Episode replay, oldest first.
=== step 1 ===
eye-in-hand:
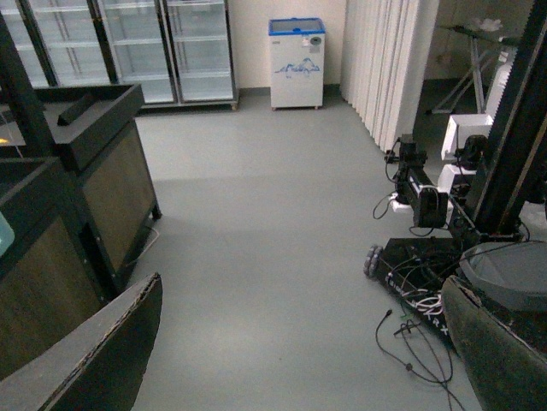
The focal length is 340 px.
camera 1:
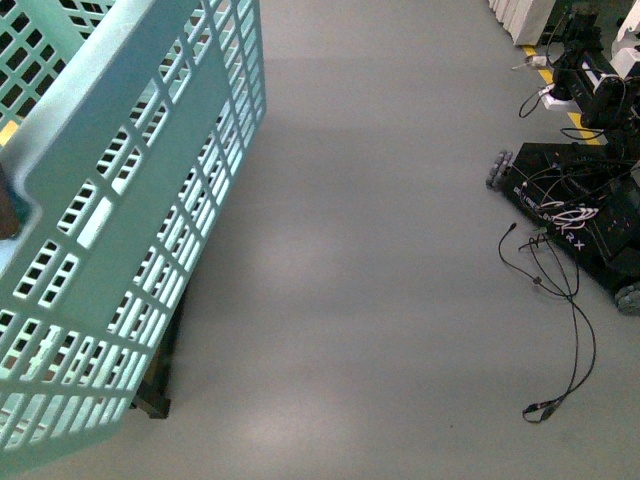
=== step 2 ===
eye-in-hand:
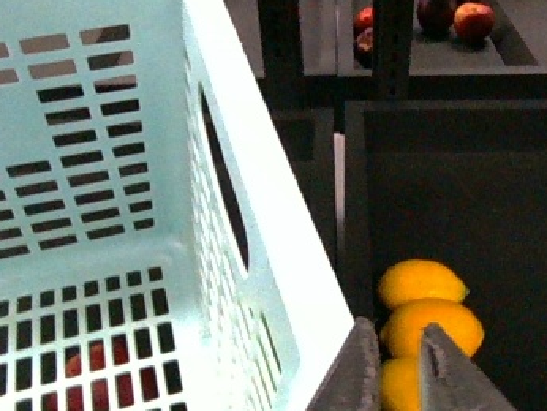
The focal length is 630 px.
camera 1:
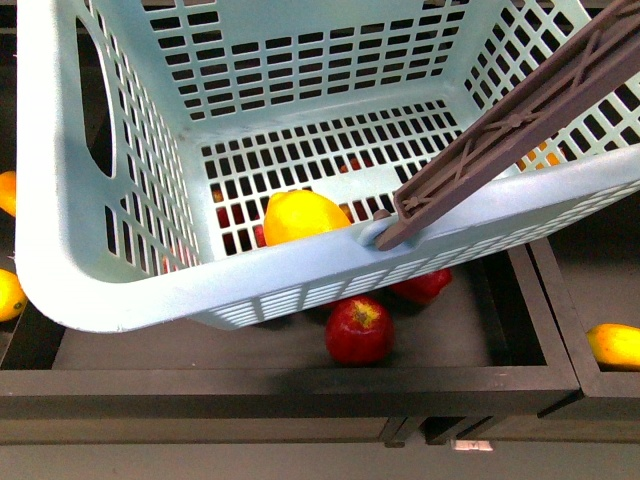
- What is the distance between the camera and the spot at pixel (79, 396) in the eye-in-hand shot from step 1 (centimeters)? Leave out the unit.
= 6.5
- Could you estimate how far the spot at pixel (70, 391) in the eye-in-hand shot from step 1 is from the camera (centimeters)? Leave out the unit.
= 6.2
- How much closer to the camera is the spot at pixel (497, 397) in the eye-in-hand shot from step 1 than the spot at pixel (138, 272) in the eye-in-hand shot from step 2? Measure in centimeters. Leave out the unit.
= 35.4
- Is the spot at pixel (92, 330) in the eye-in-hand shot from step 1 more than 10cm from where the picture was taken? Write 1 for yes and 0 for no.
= 0
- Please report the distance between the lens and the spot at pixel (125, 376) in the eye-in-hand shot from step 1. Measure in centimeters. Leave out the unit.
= 8.1
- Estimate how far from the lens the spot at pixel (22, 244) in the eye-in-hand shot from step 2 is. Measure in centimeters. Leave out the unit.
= 42.6
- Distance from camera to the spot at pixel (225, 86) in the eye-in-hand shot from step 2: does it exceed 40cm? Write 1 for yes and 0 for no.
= 0
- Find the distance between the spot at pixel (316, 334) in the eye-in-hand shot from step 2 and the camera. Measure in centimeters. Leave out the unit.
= 17.1
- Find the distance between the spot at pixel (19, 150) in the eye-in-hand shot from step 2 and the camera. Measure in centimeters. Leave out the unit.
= 37.4
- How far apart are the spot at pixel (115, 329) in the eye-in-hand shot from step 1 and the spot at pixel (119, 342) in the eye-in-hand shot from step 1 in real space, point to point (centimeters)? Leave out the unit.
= 0.4
